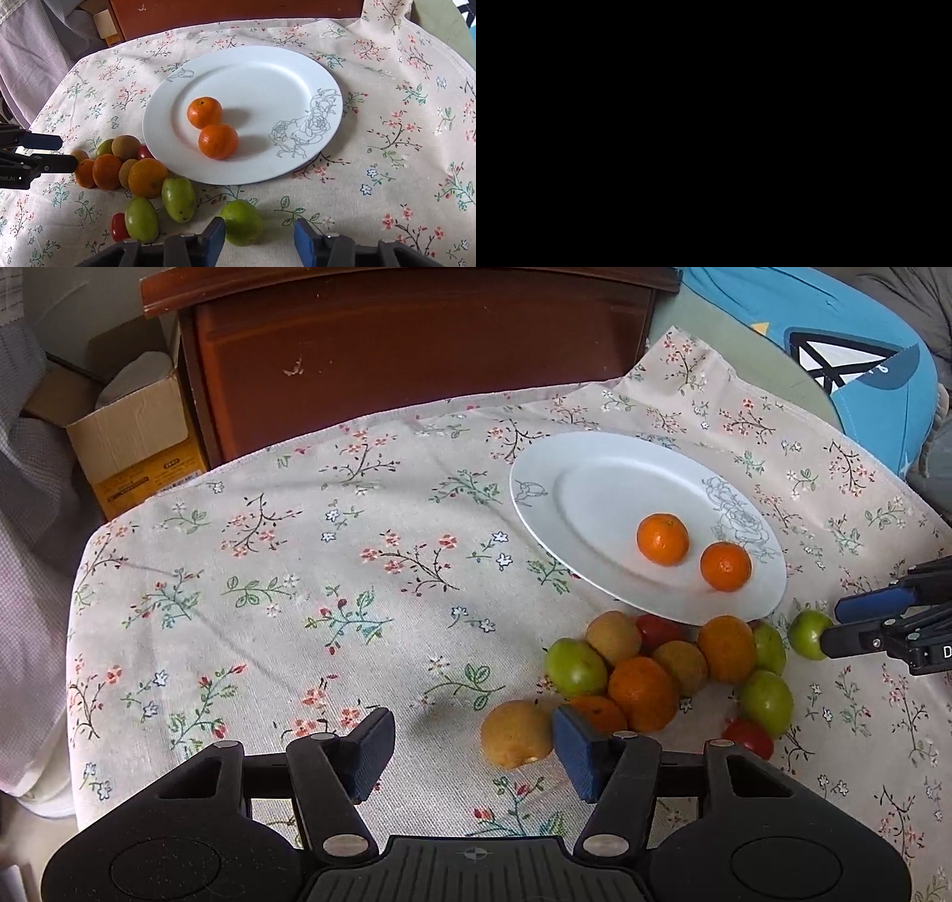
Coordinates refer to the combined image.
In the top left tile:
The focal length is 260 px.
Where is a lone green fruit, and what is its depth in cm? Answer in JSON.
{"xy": [241, 222], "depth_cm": 16.4}
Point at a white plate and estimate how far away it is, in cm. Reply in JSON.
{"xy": [262, 85], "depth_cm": 27.9}
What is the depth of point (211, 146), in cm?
20.6
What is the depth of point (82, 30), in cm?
45.4
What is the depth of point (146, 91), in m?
0.304
